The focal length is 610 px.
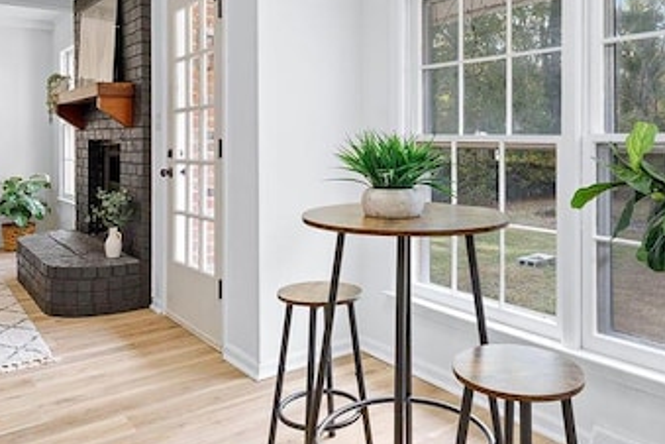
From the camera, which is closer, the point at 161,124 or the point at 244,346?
the point at 244,346

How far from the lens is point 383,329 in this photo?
3.37 metres

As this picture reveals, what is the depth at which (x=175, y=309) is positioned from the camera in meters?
4.14

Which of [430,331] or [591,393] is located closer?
[591,393]

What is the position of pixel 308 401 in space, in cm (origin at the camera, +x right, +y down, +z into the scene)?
(-7, 58, 204)

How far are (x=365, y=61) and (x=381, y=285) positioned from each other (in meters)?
1.23

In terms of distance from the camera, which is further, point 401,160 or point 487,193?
point 487,193

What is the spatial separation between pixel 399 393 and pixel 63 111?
4.69 m

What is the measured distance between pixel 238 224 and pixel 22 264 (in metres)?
2.74

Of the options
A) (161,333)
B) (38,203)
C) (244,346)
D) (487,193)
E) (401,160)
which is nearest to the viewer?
(401,160)

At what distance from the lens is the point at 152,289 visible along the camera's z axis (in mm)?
4456

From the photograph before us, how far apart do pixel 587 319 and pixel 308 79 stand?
1.77 metres

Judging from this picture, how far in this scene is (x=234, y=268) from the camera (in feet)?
11.0

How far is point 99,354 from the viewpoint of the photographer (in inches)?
139

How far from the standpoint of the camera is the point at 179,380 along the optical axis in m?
3.15

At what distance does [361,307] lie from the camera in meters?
3.48

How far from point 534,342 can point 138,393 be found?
71.9 inches

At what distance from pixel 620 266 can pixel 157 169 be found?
3083mm

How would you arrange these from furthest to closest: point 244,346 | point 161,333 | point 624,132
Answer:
point 161,333 > point 244,346 > point 624,132

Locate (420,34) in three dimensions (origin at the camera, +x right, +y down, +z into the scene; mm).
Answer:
(460, -974, 3075)

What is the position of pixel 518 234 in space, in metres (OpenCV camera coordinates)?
(0.82, 0.05, 2.67)

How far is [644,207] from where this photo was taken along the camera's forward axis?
218 centimetres

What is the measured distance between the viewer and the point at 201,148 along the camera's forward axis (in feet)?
12.2
